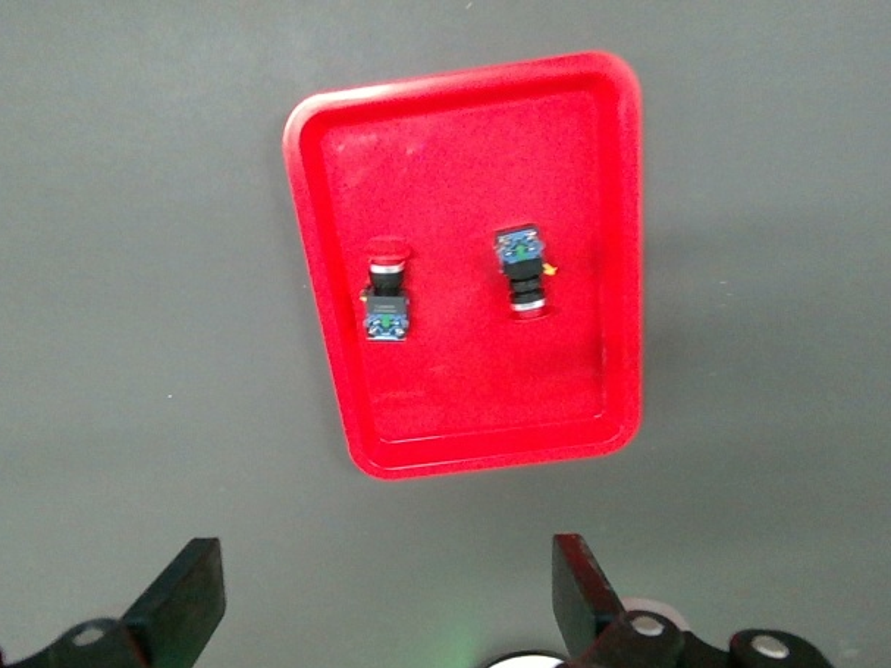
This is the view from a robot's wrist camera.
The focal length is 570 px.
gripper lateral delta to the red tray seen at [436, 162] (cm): right by 1.8
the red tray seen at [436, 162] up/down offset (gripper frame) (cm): up by 19.3
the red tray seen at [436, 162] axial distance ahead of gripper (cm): 30.7
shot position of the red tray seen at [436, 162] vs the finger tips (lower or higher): higher
